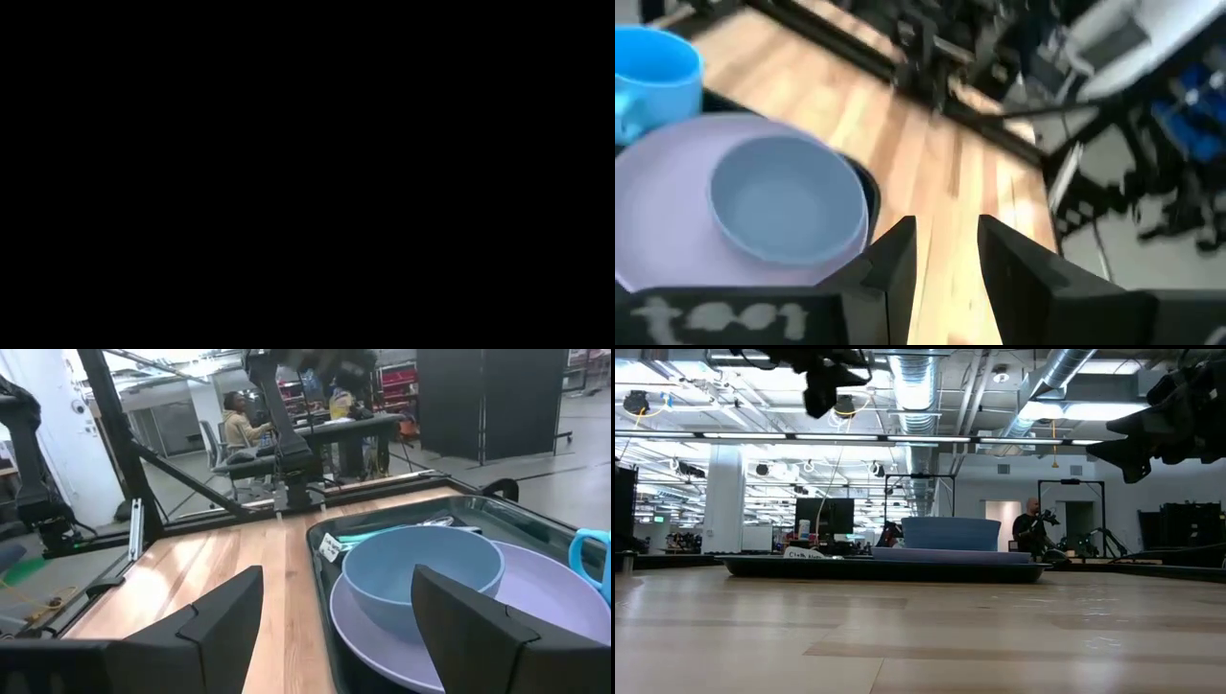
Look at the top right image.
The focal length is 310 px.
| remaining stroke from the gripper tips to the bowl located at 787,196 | 10 in |
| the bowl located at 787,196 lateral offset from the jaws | 7 in left |
